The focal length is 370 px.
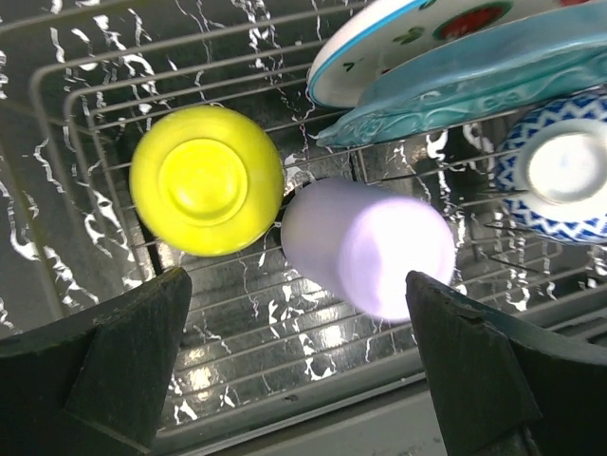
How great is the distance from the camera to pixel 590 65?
0.225m

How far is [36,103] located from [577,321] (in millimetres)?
536

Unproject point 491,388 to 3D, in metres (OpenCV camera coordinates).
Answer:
(0.044, 0.037, 0.086)

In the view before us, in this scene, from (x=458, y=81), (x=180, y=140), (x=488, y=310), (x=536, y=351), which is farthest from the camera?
(x=180, y=140)

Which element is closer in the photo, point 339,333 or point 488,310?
point 488,310

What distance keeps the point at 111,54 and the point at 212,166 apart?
0.477 ft

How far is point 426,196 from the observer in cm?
33.7

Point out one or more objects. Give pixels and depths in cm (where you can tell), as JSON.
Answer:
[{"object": "teal scalloped plate", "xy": [474, 81]}, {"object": "blue-white patterned bowl", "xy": [560, 176], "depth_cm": 24.6}, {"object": "lilac cup", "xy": [370, 247], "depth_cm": 17.2}, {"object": "yellow-green bowl", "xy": [207, 180], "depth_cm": 22.4}]

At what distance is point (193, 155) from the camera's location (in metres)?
0.220

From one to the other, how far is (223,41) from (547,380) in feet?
1.012

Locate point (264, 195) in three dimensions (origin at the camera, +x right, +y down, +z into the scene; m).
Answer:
(-0.027, -0.024, 0.246)

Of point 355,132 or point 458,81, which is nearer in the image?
point 458,81

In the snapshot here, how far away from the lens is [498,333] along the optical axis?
8.6 cm

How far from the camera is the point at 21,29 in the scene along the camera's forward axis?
0.882ft

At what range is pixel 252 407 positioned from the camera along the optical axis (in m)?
0.334

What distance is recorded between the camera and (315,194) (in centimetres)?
26.0

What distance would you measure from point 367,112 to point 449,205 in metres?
0.203

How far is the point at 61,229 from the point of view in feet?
0.946
